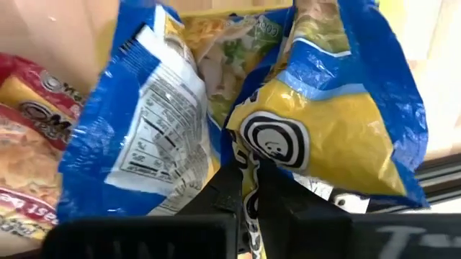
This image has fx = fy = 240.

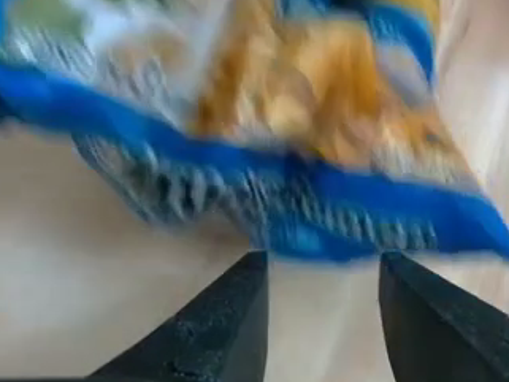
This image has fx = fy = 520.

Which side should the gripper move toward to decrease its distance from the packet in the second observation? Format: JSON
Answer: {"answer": "left"}
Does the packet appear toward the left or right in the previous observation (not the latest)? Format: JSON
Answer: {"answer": "left"}
